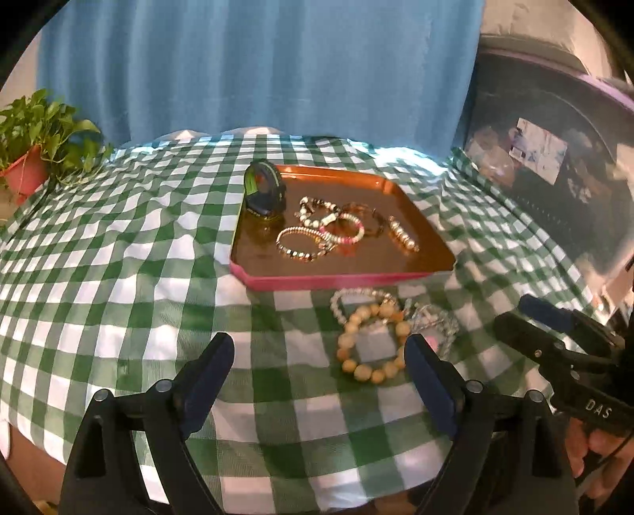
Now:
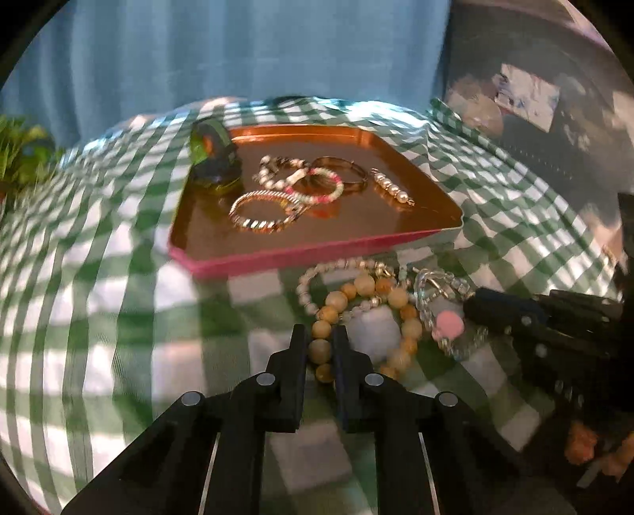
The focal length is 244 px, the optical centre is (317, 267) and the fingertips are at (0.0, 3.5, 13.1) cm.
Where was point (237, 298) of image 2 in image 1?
[279, 306]
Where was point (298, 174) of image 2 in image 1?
[330, 218]
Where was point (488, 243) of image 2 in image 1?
[476, 286]
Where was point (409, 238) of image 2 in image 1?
[409, 277]
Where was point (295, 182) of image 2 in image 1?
[327, 224]
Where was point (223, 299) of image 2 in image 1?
[269, 305]
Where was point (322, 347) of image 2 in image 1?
[346, 349]
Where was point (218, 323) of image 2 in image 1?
[264, 322]
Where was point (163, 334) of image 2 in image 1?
[220, 325]
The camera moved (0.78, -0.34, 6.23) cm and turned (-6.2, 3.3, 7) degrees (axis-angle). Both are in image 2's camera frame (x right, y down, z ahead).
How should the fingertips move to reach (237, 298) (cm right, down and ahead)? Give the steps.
In image 1: (279, 306)
Lens distortion: too large to triangulate
Depth by eye: about 14.1 cm
Right of the camera: about -4.8 cm
Down from the camera: about 1.8 cm
From the fingertips = (right, down, depth) - fingertips = (-4.8, 1.8, 14.1) - (0.0, 3.5, 13.1) = (-4.8, -1.7, 1.0) cm
Would the fingertips close on that exact spot? maybe
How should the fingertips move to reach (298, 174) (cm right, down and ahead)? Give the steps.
In image 1: (330, 218)
Lens distortion: too large to triangulate
Depth by eye: about 21.2 cm
Right of the camera: about -1.7 cm
Down from the camera: about -8.5 cm
From the fingertips = (right, down, depth) - fingertips = (-1.7, -8.5, 21.2) - (0.0, 3.5, 13.1) = (-1.7, -12.0, 8.1) cm
Would the fingertips close on that exact spot? no
